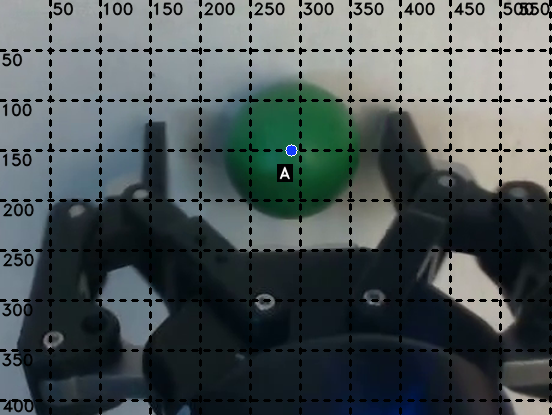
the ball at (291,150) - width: 1.7 in
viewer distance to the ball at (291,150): 8.7 in
